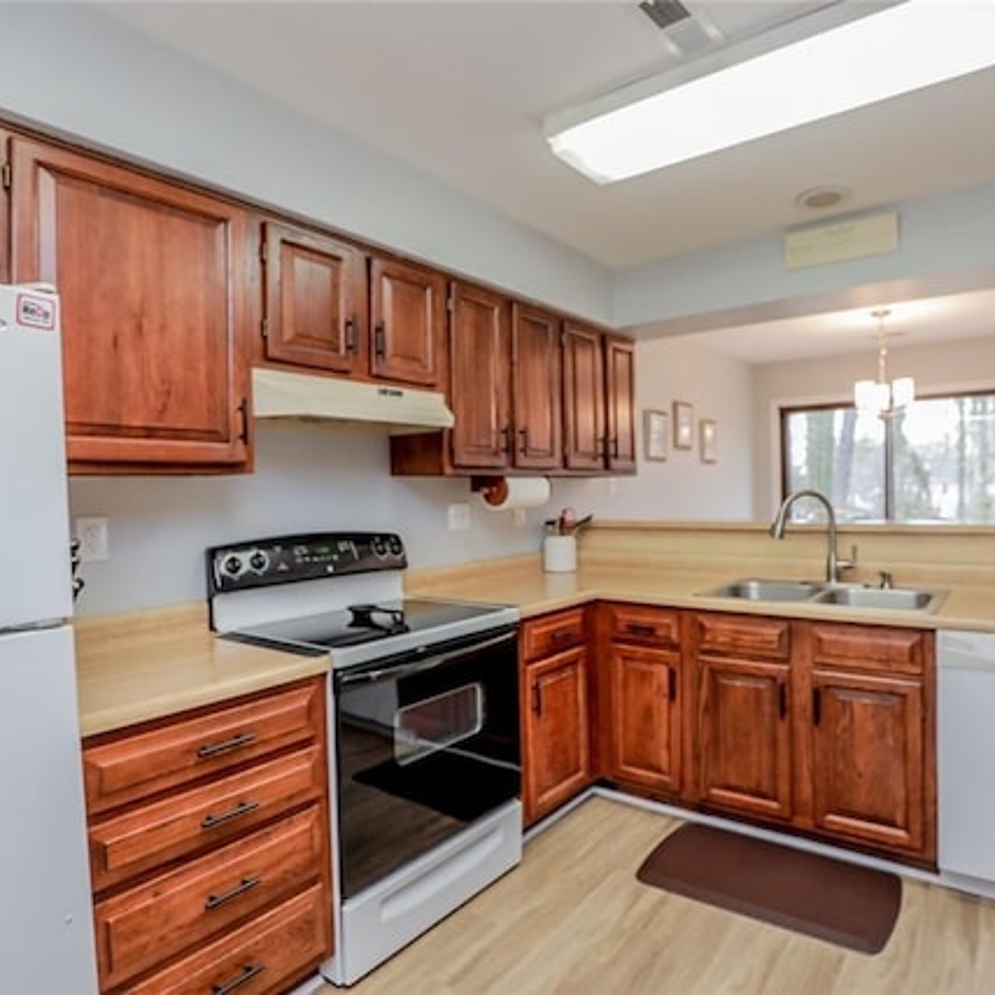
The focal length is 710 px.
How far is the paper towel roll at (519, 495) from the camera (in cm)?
306.2
